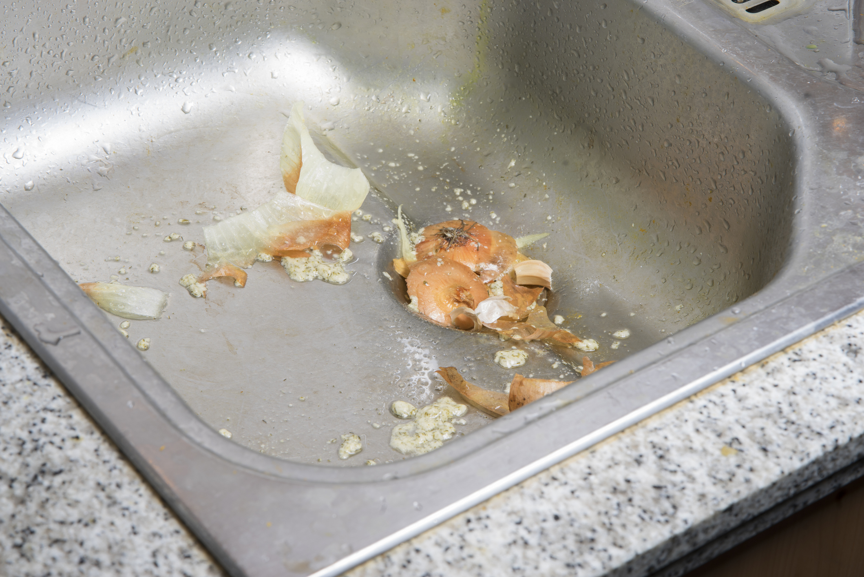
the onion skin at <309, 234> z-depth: 56 cm
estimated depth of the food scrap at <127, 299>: 52 cm
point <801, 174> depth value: 45 cm
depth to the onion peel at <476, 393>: 49 cm
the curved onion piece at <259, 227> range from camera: 56 cm
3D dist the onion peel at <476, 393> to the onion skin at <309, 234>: 14 cm
